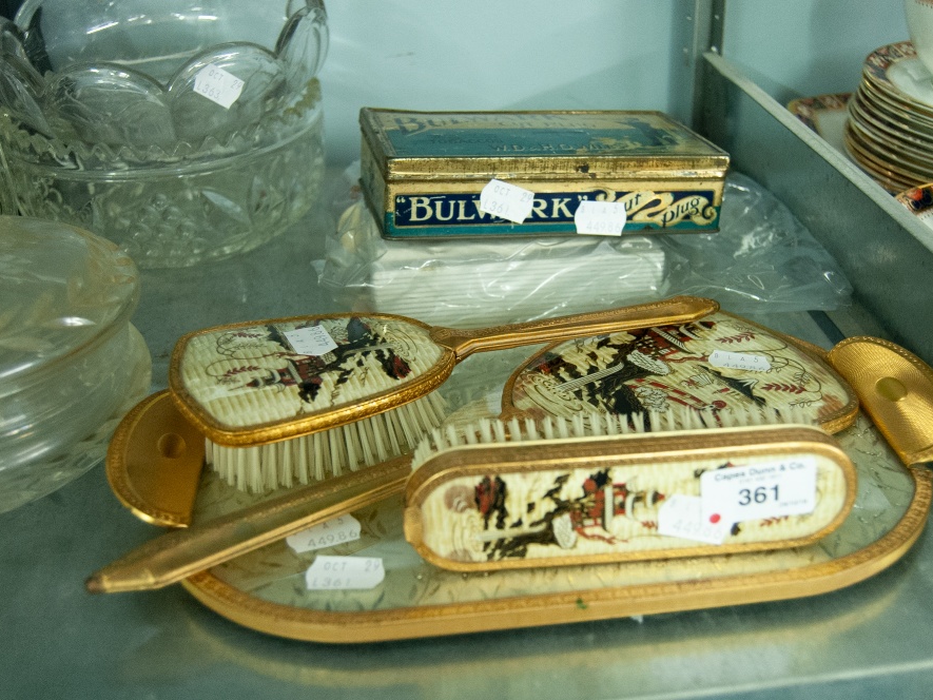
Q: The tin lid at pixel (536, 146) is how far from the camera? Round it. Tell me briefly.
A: It's about 0.61 m away.
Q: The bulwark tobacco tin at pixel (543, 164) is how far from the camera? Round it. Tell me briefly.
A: It's about 0.60 m away.
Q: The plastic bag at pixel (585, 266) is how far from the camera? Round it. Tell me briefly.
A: It's about 0.62 m away.
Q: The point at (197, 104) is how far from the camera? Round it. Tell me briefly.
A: It's about 0.59 m away.
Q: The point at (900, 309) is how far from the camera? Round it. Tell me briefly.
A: It's about 0.57 m away.
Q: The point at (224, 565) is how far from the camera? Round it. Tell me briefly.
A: It's about 0.46 m away.
